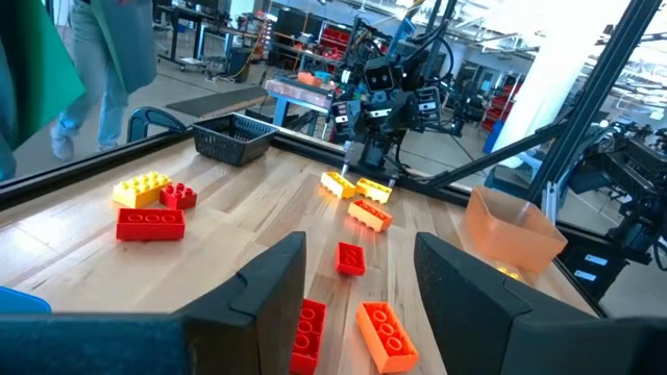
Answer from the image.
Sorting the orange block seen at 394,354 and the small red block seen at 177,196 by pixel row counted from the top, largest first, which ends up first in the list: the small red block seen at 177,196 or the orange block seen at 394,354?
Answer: the orange block
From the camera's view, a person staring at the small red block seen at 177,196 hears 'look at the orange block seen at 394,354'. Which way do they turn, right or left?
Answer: right
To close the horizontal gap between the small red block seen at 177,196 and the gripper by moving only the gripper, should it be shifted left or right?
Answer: left
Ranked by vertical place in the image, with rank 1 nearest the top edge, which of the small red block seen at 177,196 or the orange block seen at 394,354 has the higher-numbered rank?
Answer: the orange block
